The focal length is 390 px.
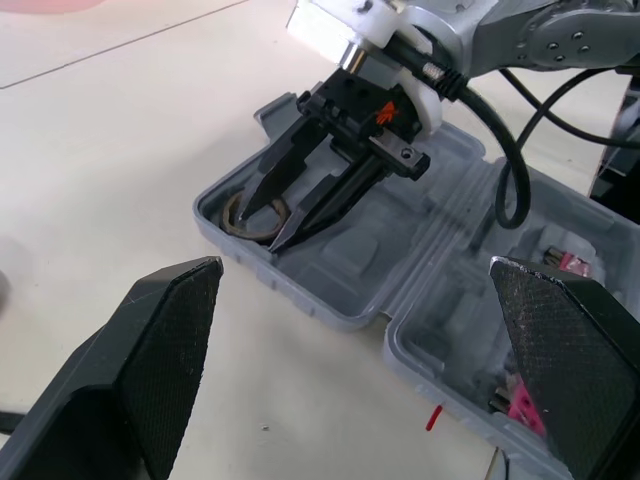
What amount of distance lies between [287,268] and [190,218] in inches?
2.65

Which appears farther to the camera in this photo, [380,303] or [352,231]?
[352,231]

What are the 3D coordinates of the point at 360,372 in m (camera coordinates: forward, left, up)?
(0.196, -0.021, -0.067)

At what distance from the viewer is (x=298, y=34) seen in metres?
0.16

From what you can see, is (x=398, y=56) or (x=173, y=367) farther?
(x=398, y=56)

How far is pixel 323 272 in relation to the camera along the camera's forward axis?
223 mm

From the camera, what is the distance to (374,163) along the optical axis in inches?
8.24

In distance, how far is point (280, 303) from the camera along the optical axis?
211mm

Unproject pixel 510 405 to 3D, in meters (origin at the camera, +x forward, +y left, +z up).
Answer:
(0.188, -0.093, -0.081)

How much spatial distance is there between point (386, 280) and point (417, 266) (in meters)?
0.02

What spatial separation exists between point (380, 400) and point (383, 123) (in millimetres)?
137

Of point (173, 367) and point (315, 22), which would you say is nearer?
point (173, 367)

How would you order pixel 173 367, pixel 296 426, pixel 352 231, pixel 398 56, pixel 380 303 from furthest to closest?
pixel 352 231
pixel 380 303
pixel 296 426
pixel 398 56
pixel 173 367

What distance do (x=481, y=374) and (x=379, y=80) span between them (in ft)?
0.51

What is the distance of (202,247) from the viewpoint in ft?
0.73

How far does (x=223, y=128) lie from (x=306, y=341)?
17.4cm

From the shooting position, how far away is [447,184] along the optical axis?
28.4 centimetres

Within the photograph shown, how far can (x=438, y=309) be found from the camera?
22.1cm

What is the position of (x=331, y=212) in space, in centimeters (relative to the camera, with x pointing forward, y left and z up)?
(21.5, -0.7, 1.4)

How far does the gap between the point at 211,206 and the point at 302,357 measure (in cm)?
10.1

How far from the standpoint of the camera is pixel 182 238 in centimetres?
22.5

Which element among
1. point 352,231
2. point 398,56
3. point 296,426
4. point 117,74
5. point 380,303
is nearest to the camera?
point 398,56

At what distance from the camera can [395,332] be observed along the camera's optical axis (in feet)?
0.64
